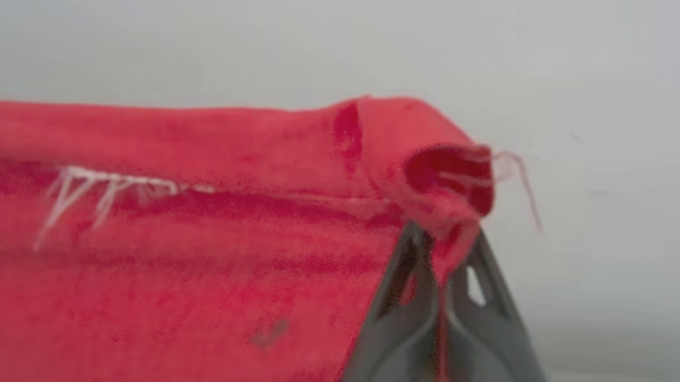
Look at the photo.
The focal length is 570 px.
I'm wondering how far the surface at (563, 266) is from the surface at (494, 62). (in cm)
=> About 19.9 cm, straight-line.
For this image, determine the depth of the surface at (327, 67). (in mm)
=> About 422 mm from the camera.
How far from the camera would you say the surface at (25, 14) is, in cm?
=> Looks like 44.4 cm.
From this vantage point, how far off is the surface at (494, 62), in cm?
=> 39.4 cm.
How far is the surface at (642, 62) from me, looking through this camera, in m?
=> 0.371 m, roughly.
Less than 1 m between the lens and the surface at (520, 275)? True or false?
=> True
